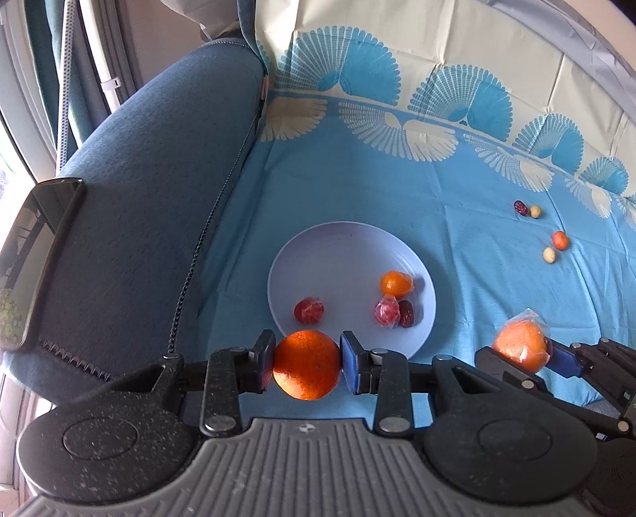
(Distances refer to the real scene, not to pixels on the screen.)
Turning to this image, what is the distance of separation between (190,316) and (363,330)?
18.7cm

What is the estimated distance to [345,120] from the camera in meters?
0.55

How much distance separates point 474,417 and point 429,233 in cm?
39.3

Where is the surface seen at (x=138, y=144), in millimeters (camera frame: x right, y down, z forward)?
(-180, -126, 253)

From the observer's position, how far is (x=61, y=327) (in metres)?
0.15

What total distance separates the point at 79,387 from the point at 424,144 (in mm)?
649

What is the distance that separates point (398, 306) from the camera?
0.31 metres

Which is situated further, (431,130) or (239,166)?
(431,130)

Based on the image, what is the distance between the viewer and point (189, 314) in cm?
28.9

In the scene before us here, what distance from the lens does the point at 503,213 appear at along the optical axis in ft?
1.48

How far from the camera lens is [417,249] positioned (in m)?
0.40

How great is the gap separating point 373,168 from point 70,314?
47.4 cm

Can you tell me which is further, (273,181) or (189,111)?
(273,181)

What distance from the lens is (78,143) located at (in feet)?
1.77

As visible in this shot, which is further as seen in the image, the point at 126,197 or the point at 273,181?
the point at 273,181

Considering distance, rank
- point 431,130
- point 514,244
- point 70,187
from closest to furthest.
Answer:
1. point 70,187
2. point 514,244
3. point 431,130

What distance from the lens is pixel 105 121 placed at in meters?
0.28

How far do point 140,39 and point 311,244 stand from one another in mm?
864

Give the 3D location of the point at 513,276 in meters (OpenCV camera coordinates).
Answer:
(0.314, 0.017, 0.379)

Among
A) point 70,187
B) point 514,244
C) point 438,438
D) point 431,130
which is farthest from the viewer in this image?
point 431,130

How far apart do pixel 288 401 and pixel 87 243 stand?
23.6 centimetres

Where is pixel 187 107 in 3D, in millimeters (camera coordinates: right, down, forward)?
(-159, -203, 320)

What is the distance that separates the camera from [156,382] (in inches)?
2.89
